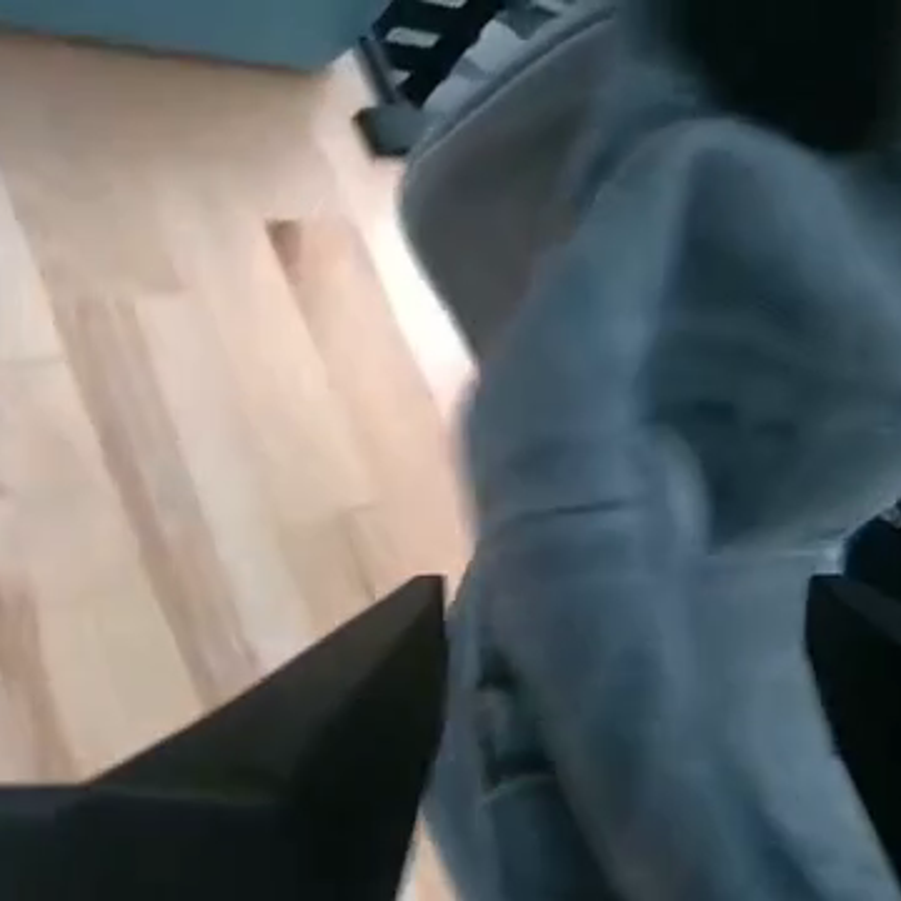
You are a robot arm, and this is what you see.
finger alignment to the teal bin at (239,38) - 14.4 centimetres left, then 10.8 centimetres up
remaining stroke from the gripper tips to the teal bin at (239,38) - 29.6 centimetres
